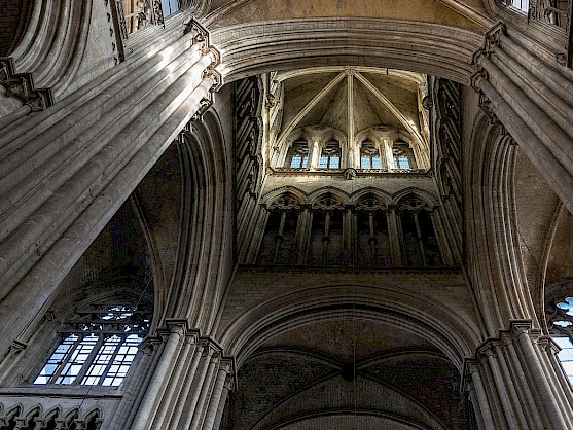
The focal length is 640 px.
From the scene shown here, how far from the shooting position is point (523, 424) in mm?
11139

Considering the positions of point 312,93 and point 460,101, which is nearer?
point 460,101

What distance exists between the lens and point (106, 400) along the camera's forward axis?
12.8 m

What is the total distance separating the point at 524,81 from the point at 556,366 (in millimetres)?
5883

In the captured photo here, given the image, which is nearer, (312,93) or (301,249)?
(301,249)

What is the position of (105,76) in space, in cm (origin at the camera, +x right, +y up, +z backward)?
(-263, 205, -958)

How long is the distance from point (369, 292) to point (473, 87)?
5965 millimetres

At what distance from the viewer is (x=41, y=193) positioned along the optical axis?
693cm

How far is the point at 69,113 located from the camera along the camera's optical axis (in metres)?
8.24

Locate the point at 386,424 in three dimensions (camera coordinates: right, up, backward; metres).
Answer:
(2.86, -5.87, -18.08)

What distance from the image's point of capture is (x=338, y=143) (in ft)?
76.6

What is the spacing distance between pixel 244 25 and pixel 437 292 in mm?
8087

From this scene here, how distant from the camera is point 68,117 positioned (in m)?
8.16

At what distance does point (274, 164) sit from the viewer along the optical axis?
71.2 feet

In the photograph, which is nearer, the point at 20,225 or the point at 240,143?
the point at 20,225

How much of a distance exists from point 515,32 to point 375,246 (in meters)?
7.84

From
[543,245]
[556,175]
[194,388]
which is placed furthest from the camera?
[543,245]

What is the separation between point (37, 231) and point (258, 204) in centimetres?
1308

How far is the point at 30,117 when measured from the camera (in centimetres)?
761

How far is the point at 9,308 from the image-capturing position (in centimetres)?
593

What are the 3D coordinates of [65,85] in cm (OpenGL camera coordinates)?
(-287, 171, -861)

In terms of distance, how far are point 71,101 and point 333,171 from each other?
12.9 m

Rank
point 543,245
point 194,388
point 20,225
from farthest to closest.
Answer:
point 543,245 > point 194,388 > point 20,225
